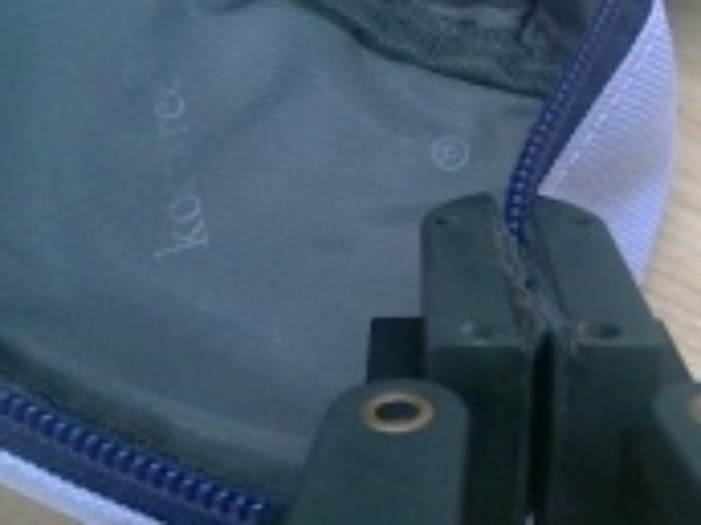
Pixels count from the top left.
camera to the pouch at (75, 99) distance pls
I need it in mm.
approx. 165 mm
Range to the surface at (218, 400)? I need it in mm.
approx. 112 mm
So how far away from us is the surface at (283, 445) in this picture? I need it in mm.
approx. 104 mm
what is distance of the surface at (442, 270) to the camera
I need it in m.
approx. 0.087 m
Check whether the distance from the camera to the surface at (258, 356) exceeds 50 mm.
yes
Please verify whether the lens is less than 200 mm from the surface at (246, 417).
yes
